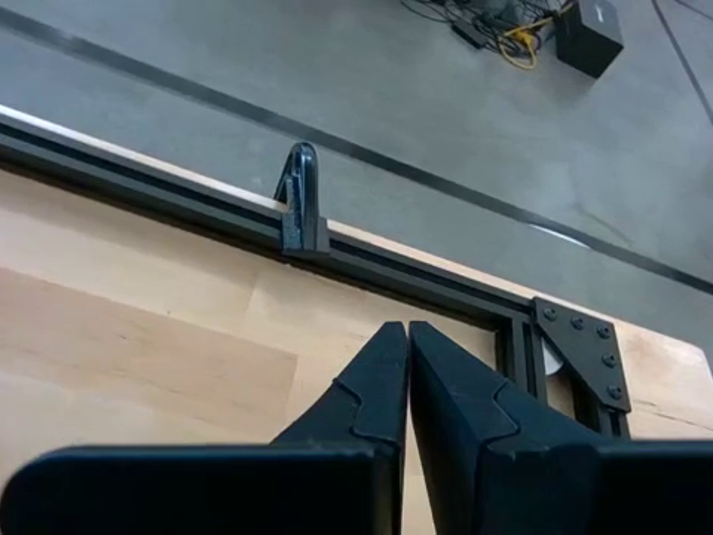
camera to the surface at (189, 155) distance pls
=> Its depth is about 56.8in.
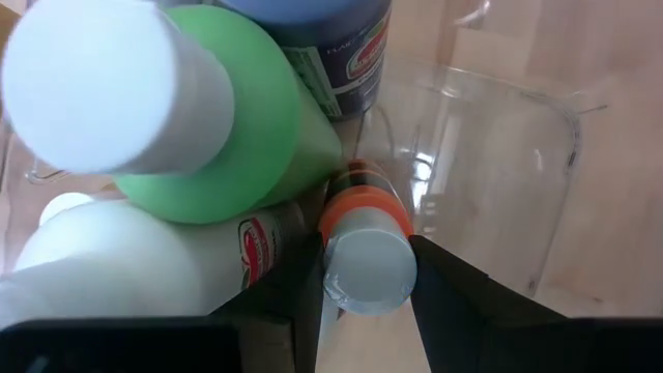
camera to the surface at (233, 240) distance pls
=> Its depth is about 3.7in.
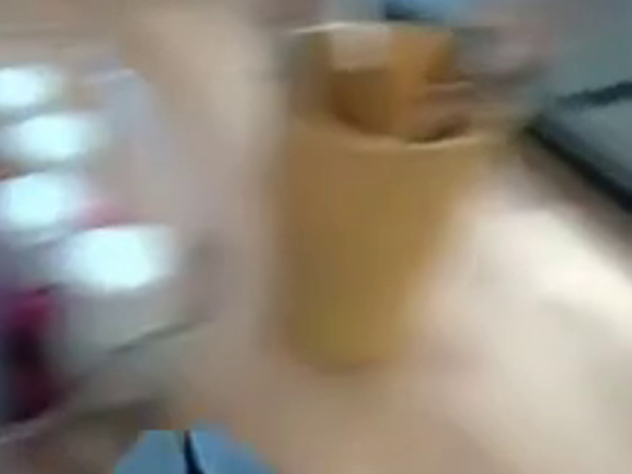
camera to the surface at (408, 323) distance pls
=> Its depth is about 14.6in.
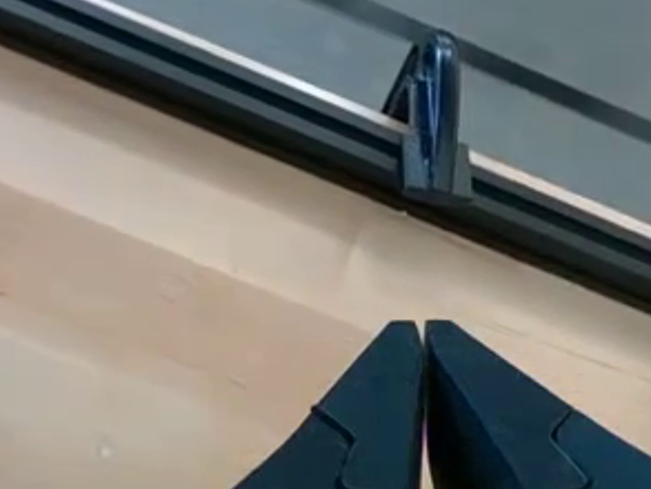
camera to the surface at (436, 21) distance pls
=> Its depth is about 66.3in.
